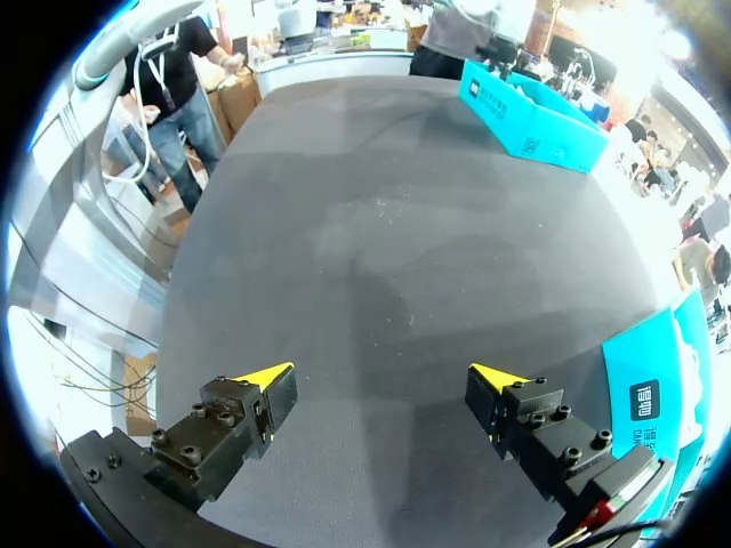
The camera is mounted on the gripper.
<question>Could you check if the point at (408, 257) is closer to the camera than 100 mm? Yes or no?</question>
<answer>no</answer>
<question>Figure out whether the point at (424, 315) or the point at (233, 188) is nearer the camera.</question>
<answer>the point at (424, 315)</answer>
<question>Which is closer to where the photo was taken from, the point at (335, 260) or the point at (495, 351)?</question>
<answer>the point at (495, 351)</answer>
